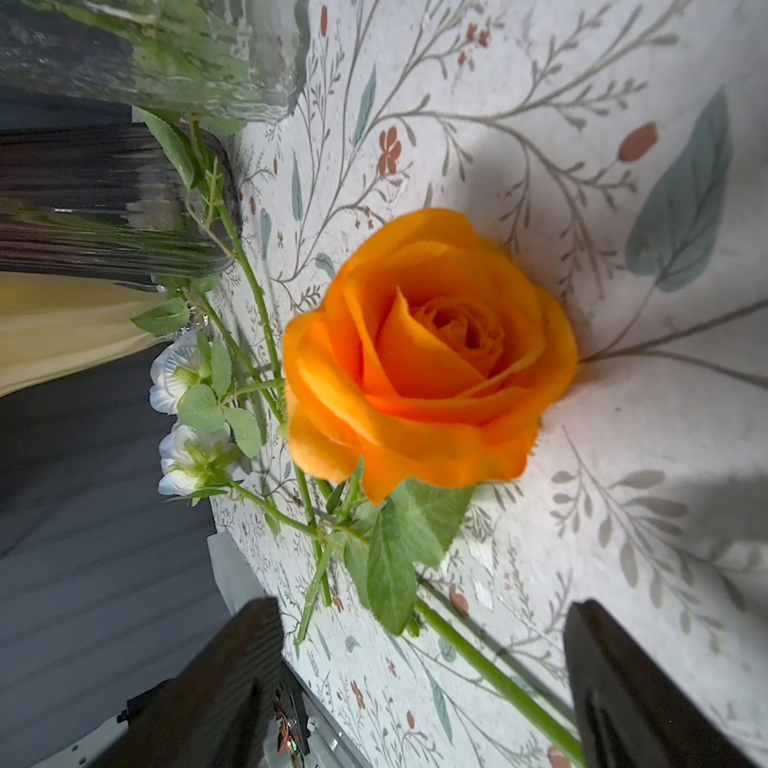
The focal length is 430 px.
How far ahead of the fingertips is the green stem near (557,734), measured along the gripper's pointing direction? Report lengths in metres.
0.014 metres

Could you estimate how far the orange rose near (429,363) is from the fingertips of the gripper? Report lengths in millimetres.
53 millimetres

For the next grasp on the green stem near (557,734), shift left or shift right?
right

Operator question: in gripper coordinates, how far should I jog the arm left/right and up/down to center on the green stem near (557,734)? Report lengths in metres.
0.042 metres right and 0.072 metres down

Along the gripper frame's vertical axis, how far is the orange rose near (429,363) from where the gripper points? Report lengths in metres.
0.047 metres up

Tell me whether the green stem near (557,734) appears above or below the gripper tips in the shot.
below

